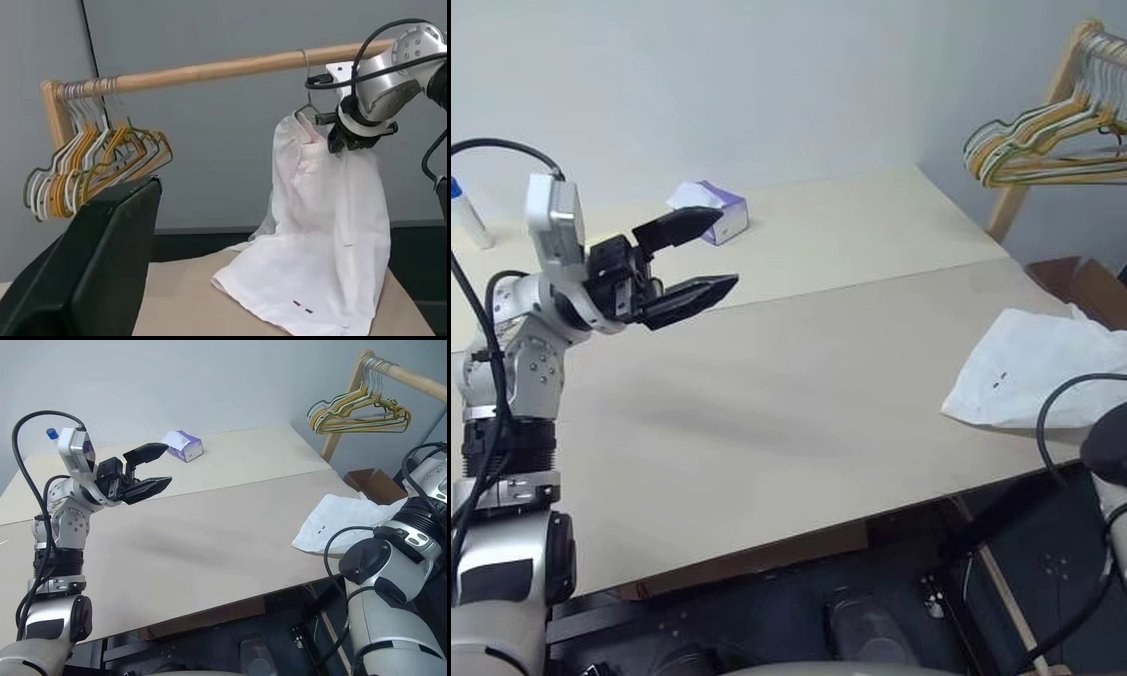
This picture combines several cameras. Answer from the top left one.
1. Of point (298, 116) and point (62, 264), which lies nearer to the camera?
point (62, 264)
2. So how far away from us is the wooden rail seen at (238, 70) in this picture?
67.5 cm
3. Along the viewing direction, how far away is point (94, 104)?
71.9 cm
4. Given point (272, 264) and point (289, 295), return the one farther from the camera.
point (272, 264)
